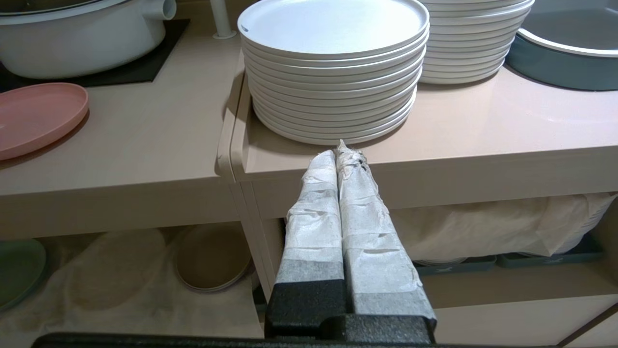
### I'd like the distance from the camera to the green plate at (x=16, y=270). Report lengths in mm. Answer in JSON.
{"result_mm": 770}

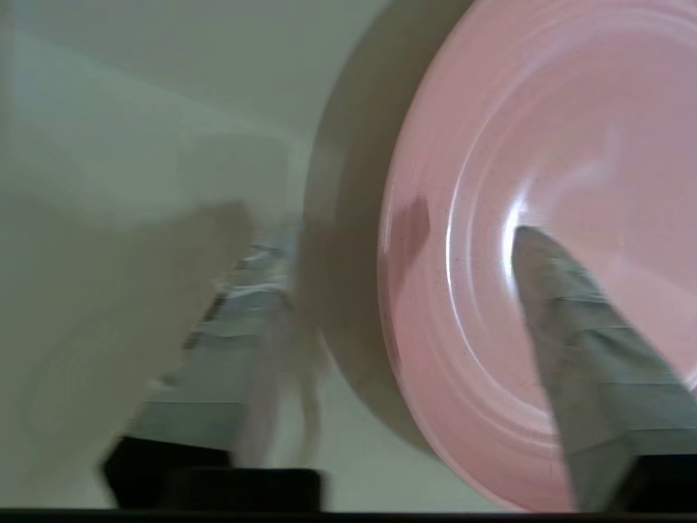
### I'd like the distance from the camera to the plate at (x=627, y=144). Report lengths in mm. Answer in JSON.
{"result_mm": 162}

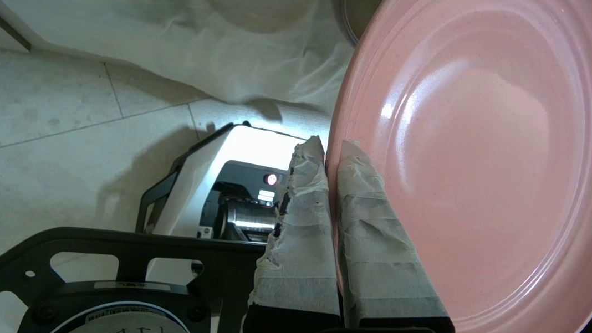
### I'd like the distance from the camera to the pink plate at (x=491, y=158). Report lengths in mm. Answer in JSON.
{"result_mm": 176}

